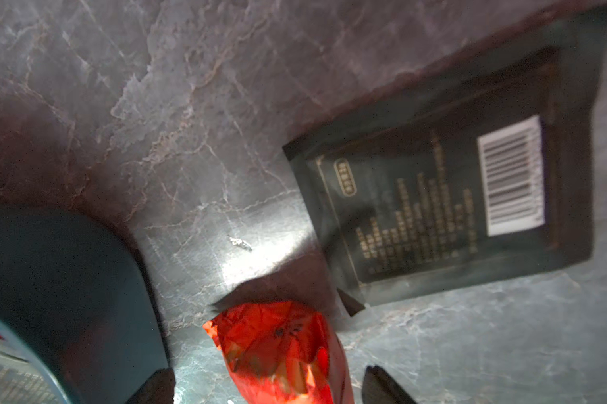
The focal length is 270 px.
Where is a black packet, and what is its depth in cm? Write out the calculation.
Pixel: (427, 222)
Edge pixels: (445, 70), (524, 274)
Size in the image = sqrt((524 - 445)**2 + (274 - 70)**2) = 219 px
True size ~ 7.8 cm
Distance from the camera = focal length * true size / size in the image = 270 * 7.8 / 219 = 9.6 cm
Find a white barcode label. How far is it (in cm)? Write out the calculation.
Pixel: (512, 146)
Edge pixels: (508, 126), (519, 231)
Size in the image = sqrt((519 - 508)**2 + (231 - 126)**2) = 106 px
True size ~ 3.6 cm
Distance from the camera = focal length * true size / size in the image = 270 * 3.6 / 106 = 9.2 cm
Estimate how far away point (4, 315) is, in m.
0.08
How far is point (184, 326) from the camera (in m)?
0.16
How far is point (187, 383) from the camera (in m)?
0.19
